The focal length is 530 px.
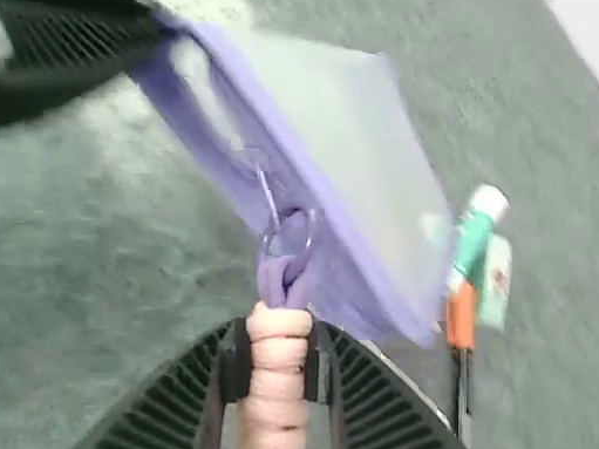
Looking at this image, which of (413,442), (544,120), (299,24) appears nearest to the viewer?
(413,442)

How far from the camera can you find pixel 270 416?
0.115 m

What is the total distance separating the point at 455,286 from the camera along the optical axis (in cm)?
31.1

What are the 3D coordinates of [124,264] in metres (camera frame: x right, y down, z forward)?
(-0.088, 0.020, 0.269)

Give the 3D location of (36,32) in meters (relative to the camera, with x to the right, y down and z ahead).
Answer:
(-0.063, -0.046, 0.131)

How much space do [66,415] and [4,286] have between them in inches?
2.60

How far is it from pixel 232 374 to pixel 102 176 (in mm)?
199

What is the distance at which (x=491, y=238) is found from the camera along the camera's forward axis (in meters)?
0.330

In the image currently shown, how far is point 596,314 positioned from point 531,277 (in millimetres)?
55

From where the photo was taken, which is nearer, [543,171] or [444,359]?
[444,359]

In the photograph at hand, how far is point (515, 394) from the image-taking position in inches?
12.35

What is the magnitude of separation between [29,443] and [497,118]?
0.351 m

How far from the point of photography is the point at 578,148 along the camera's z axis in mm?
405

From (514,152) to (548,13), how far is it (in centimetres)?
15.1

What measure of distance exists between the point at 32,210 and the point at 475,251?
0.246 m

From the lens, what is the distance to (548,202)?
0.376 m

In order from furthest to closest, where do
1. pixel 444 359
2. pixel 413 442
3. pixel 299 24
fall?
pixel 299 24 > pixel 444 359 > pixel 413 442

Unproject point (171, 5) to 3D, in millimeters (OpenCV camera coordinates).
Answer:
(-77, -132, 329)

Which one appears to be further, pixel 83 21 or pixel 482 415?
pixel 482 415

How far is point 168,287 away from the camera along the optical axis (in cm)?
27.1

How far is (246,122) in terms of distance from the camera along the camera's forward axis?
0.552 ft

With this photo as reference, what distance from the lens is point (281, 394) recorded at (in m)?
0.117
